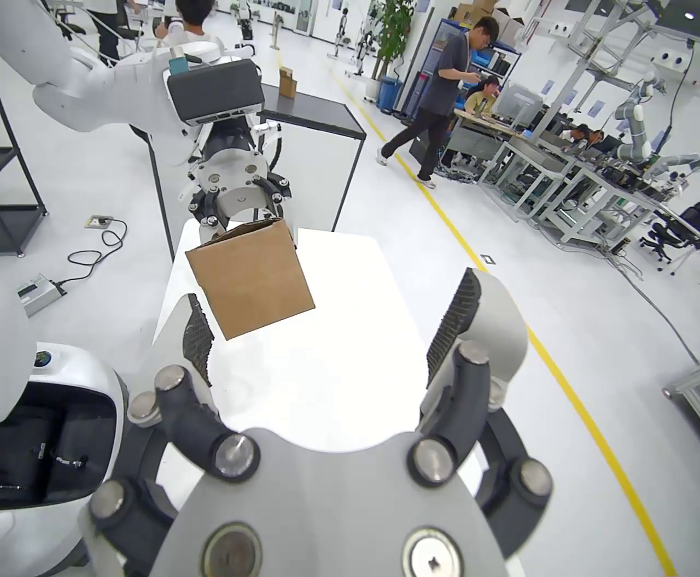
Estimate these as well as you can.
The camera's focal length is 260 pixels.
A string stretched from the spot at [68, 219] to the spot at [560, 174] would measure 4.46 m.
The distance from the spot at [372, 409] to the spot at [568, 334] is 2.26 m.
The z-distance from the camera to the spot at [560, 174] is 2.86 m.
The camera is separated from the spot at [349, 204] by 2.27 m.
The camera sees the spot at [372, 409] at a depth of 0.52 m.
